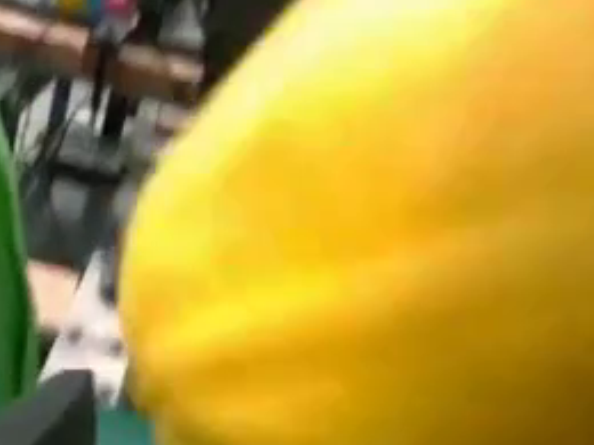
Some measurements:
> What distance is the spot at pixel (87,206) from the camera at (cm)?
226.2 centimeters
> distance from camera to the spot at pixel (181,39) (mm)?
1537 millimeters
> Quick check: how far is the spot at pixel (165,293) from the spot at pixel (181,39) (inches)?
60.7 inches
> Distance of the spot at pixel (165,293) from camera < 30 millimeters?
No
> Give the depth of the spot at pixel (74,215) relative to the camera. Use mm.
2195 millimeters
